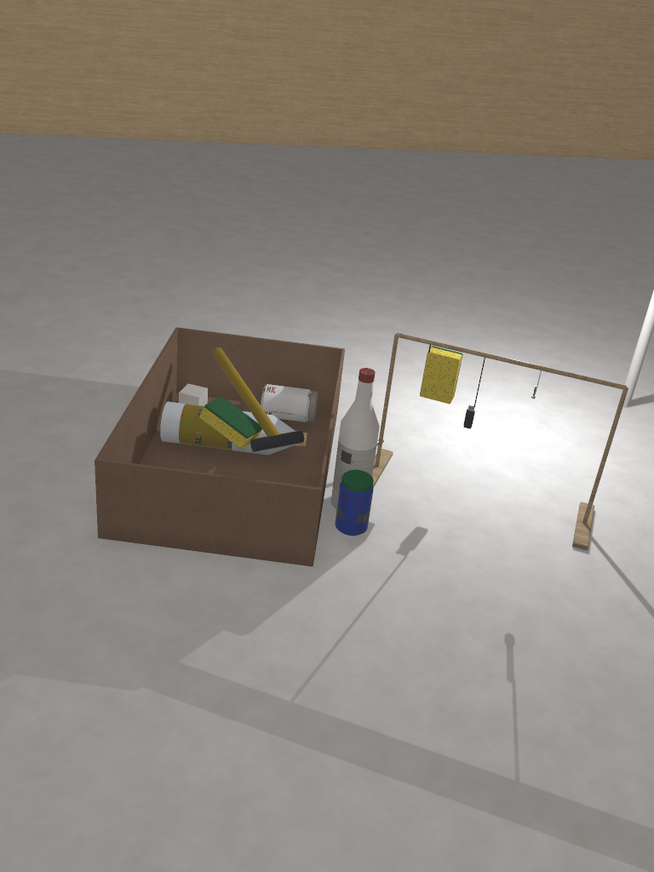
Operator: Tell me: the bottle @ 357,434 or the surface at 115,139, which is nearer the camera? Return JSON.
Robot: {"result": "bottle @ 357,434"}
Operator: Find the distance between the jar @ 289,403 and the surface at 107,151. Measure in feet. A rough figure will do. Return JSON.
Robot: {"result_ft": 9}
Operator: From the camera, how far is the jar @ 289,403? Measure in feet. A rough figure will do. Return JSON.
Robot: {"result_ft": 7}
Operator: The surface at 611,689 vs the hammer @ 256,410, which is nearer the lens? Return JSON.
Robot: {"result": "surface at 611,689"}
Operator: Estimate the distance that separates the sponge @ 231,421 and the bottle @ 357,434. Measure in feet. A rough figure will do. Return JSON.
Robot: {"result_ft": 1}
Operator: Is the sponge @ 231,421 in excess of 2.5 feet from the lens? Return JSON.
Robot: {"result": true}
